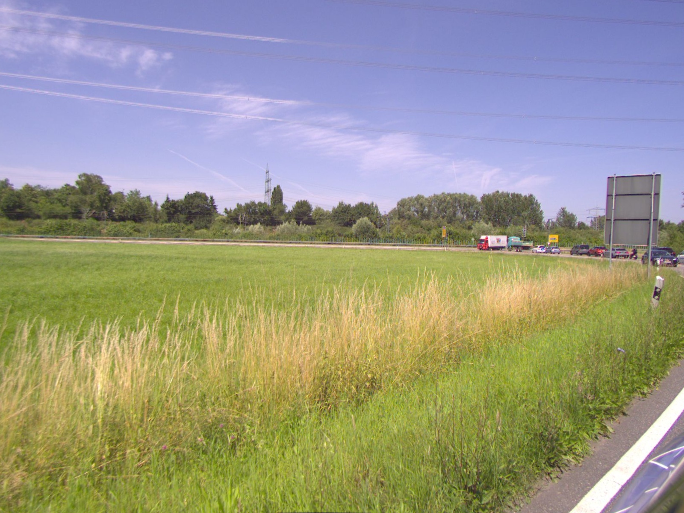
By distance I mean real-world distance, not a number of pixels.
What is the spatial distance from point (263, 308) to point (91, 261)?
2124 centimetres

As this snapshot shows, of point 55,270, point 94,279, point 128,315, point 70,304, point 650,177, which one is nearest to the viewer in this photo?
point 128,315

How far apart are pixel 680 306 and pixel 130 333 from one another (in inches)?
491

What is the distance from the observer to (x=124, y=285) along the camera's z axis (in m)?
19.8

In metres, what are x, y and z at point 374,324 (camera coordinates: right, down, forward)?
(1.00, 2.06, 13.40)

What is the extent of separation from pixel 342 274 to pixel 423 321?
598 inches

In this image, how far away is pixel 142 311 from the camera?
47.6ft

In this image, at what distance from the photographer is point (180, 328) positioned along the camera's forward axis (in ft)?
38.8

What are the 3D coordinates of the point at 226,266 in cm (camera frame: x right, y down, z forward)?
(-882, 78, 3196)

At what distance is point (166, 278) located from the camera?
23536 millimetres

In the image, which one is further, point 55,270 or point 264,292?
point 55,270

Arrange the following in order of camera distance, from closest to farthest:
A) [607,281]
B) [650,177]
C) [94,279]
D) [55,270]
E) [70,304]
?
1. [607,281]
2. [70,304]
3. [650,177]
4. [94,279]
5. [55,270]

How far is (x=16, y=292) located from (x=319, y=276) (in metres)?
16.4

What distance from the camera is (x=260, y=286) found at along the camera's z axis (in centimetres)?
2129

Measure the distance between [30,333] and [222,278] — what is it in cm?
1317

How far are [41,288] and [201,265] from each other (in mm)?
13704

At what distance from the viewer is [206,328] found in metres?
11.9

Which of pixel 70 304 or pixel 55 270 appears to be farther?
pixel 55 270

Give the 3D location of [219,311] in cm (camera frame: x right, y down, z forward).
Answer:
(-448, 194, 1533)

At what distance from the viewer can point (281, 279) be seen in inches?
970

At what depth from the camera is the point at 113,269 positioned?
1069 inches

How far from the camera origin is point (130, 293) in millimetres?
17505

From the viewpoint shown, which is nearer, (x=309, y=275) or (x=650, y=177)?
(x=650, y=177)
